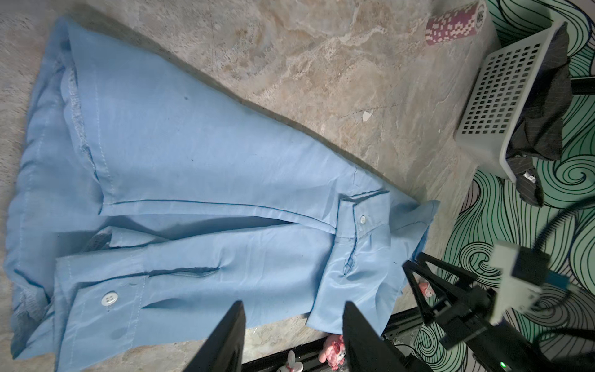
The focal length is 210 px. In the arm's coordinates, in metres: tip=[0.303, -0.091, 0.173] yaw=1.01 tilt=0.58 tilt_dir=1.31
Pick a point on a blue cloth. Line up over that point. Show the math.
Blue cloth: pixel (180, 204)
Spot straight below the gripper: (212, 202)
Offset right in the image: about -0.029 m
Offset up in the image: about 0.003 m
Image right, in the arm's axes = (cos(yaw), sin(yaw)) = (cos(1.01), sin(1.01)) = (0.532, 0.847)
Image up, in the arm's axes = (-sin(yaw), cos(yaw)) = (-0.847, 0.532)
Move = offset right * image right + offset up * image up = -0.029 * (0.532, 0.847) + 0.003 * (-0.847, 0.532) = (-0.018, -0.023) m
New position = tip + move = (0.303, -0.091) + (-0.018, -0.023) = (0.285, -0.114) m
Length of the move = sqrt((-0.018)^2 + (-0.023)^2) = 0.029 m
Lined up before moving (within 0.02 m)? 0.029 >= 0.02, so no
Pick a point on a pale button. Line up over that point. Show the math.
Pale button: pixel (110, 297)
Spot straight below the gripper: (212, 202)
Offset right in the image: about -0.095 m
Offset up in the image: about -0.063 m
Image right, in the arm's axes = (cos(yaw), sin(yaw)) = (cos(1.01), sin(1.01)) = (0.532, 0.847)
Image up, in the arm's axes = (-sin(yaw), cos(yaw)) = (-0.847, 0.532)
Move = offset right * image right + offset up * image up = -0.095 * (0.532, 0.847) + (-0.063) * (-0.847, 0.532) = (0.003, -0.114) m
New position = tip + move = (0.303, -0.091) + (0.003, -0.114) = (0.306, -0.205) m
Length of the move = sqrt(0.003^2 + (-0.114)^2) = 0.114 m
Lined up before moving (within 0.02 m)? 0.114 >= 0.02, so no
